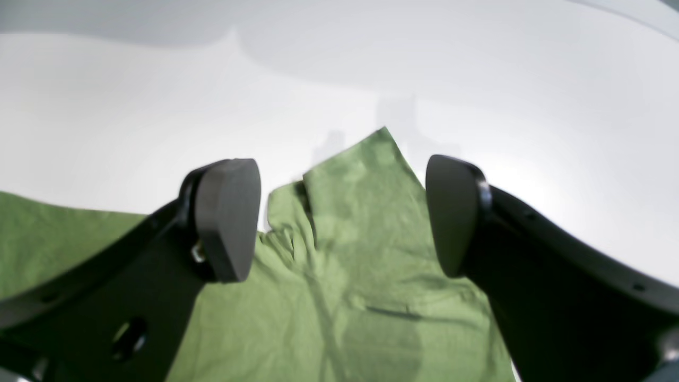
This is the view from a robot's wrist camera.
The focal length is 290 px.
Query: Need depth of the surface at (328, 133) from the camera. Report lengths in inches.
Result: 12.6 inches
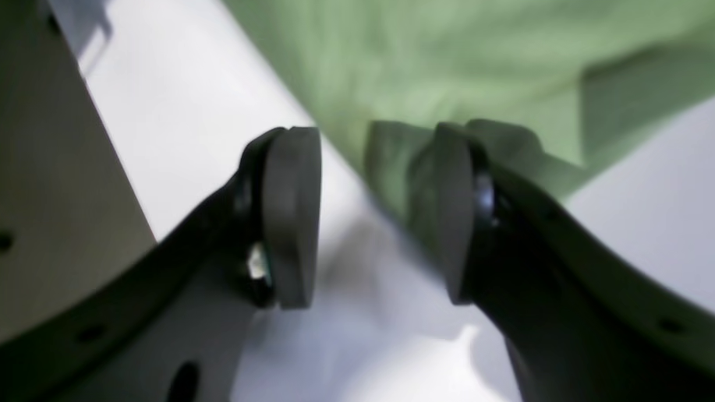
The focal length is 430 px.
Query: Need depth of the surface at (525, 284) from the camera. Report lengths in inches.
Result: 3.0 inches
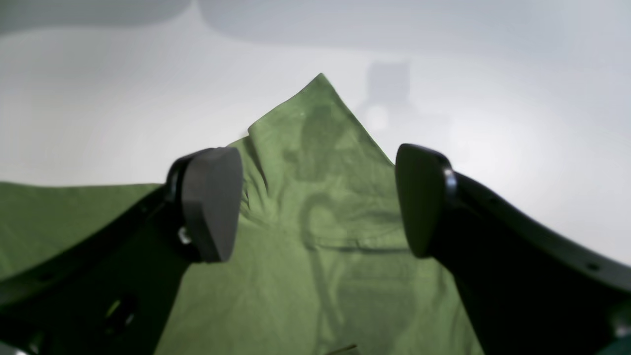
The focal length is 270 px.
Query: Need depth of the surface at (519, 179) from the camera. Report lengths in inches.
Result: 11.0 inches
